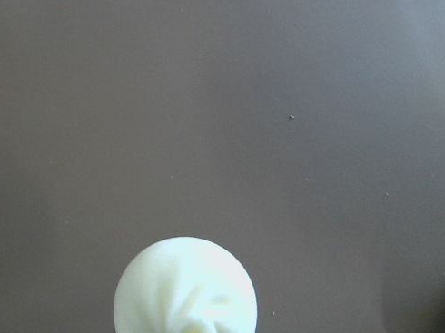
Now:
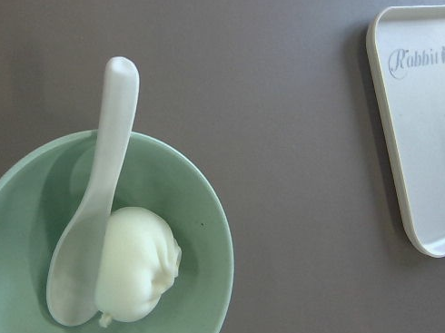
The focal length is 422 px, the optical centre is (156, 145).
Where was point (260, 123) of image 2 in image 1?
out of view
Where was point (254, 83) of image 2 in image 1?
out of view
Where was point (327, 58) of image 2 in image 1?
out of view
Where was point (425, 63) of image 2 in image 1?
out of view
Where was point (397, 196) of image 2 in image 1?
out of view
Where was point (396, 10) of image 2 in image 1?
out of view
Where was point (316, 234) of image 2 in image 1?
out of view
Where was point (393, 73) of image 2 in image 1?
out of view
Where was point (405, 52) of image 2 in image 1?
out of view
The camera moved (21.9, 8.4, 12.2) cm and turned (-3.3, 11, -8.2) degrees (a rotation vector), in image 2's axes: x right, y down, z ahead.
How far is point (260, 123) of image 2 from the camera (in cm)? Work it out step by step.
Match in image 1: out of view, so can't triangulate
Depth ~ 31.4 cm
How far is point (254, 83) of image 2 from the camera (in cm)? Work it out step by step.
Match in image 1: out of view, so can't triangulate
Depth ~ 31.6 cm
